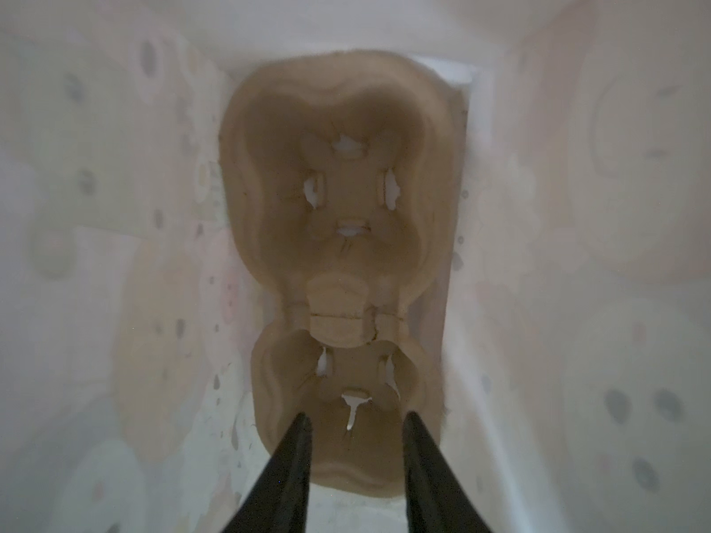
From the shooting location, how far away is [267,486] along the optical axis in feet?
0.212

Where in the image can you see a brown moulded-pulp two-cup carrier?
[345,193]

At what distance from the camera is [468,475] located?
150 millimetres

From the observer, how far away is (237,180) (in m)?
0.119

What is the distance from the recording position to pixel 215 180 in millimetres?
118

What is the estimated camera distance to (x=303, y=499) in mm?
64

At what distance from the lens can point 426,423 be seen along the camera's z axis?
0.124 metres

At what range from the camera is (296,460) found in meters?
0.073
